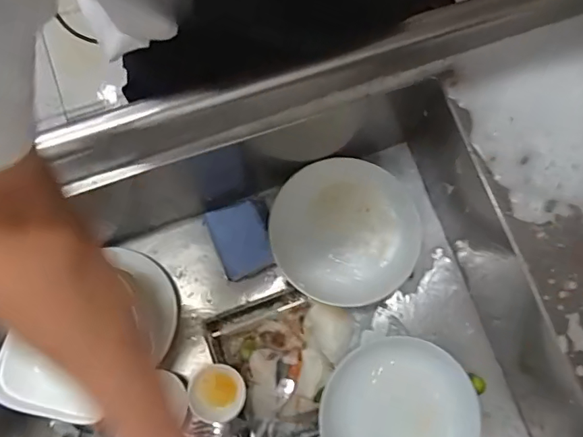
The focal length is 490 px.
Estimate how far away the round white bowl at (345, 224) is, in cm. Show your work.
Opposite edges: (268, 233), (422, 233)
Real span ≈ 21.5 cm
Span in the image = 422 - 268 = 154 px
Depth = focal length · real span / span in the image = 490 · 21.5 / 154 = 68.4 cm
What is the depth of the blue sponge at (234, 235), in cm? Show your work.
Opposite edges: (230, 205), (253, 276)
Real span ≈ 10.7 cm
Span in the image = √((253 - 230)² + (276 - 205)²) = 75 px
Depth = focal length · real span / span in the image = 490 · 10.7 / 75 = 69.9 cm
